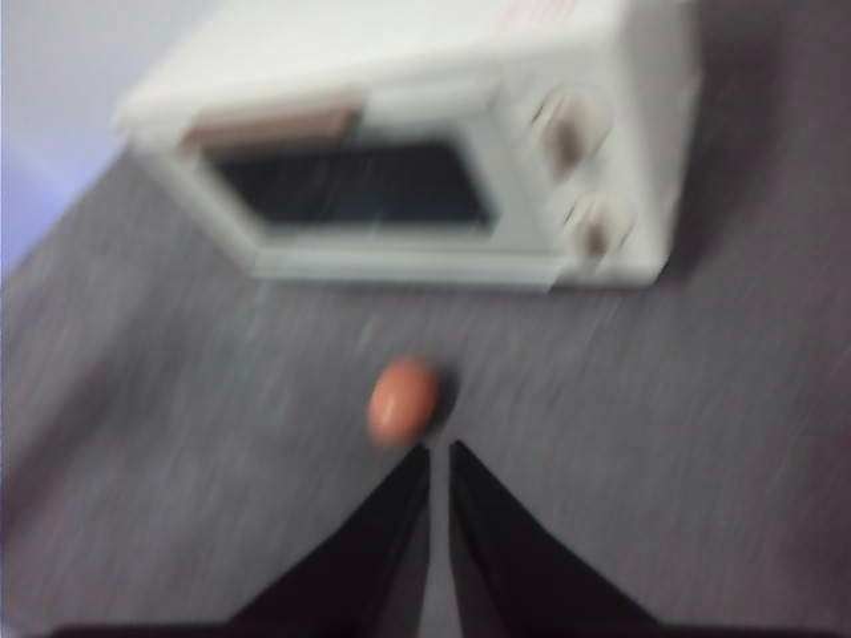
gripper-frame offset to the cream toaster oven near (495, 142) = Right by 3 centimetres, up by 4 centimetres, forward by 25 centimetres
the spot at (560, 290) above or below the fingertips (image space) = Above
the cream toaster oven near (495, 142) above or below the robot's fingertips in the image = Above
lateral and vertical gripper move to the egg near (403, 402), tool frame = Left by 2 centimetres, down by 12 centimetres
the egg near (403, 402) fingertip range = 26 centimetres
